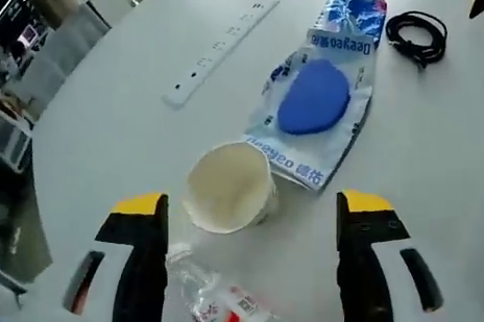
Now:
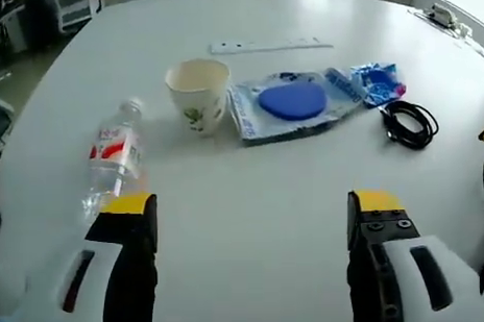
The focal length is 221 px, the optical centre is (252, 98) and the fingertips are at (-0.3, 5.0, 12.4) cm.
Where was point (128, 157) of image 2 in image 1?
[252, 317]
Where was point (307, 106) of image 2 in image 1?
[336, 96]
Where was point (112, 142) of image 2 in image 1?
[221, 320]
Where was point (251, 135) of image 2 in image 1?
[321, 179]
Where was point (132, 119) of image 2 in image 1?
[190, 265]
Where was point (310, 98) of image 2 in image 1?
[328, 81]
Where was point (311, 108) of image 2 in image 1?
[341, 95]
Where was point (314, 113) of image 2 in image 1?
[346, 97]
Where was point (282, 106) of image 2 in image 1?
[314, 117]
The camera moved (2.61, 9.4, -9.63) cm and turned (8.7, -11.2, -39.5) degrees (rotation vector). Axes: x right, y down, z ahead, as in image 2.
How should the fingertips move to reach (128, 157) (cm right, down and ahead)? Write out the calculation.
Match in image 1: (252, 317)
Lens distortion: too large to triangulate
Depth: about 19.0 cm
Right of the camera: about -12.5 cm
Down from the camera: about 5.9 cm
Offset = (right, down, depth) - fingertips = (-12.5, 5.9, 19.0) - (-0.3, 5.0, 12.4) = (-12.2, 0.9, 6.6) cm
Would closing now pinch that exact spot? no
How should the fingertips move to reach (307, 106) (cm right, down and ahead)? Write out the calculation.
Match in image 1: (336, 96)
Lens distortion: small
Without the rotation = (336, 96) rotated by (-8.7, 11.2, 39.5) degrees = (357, 205)
Shift in y = 205 - 106 = 99 px
Pixels from centre = 205 - 98 = 107 px
Depth = (focal length * move down - pixels from centre * move ahead) / shift = (221 * 9.4 - 107 * (-9.63)) / 99 = (2077.4 - (-1030.41)) / 99 = 3107.81 / 99 = 31.4 cm
Right of the camera = (x - centre x) * depth / focal length = (307 - 252) * 31.4 / 221 = 7.8 cm
Down from the camera = (y - centre y) * depth / focal length = (106 - 98) * 31.4 / 221 = 1.1 cm
Offset = (right, down, depth) - fingertips = (7.8, 1.1, 31.4) - (-0.3, 5.0, 12.4) = (8.1, -3.9, 19.0) cm
Would closing now pinch that exact spot? no
